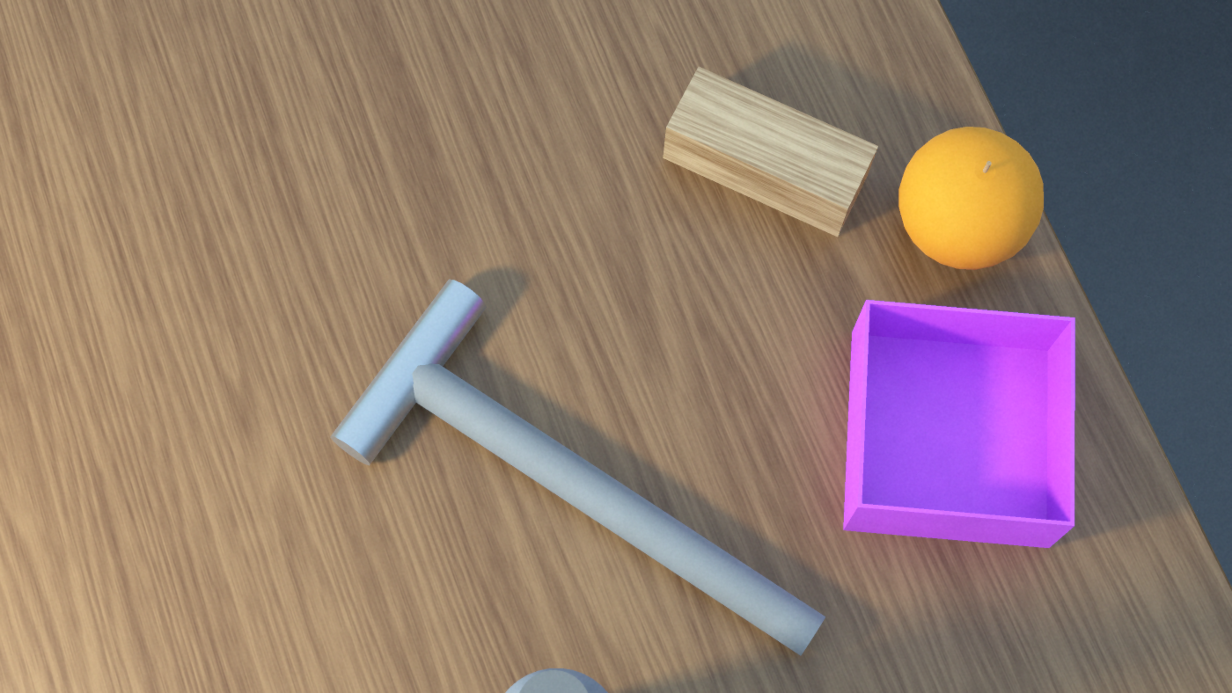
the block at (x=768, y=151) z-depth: 1008 mm
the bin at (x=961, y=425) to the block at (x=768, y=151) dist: 187 mm
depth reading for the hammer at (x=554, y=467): 962 mm
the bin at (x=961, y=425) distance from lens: 998 mm
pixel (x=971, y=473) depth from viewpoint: 989 mm
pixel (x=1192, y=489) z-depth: 1834 mm
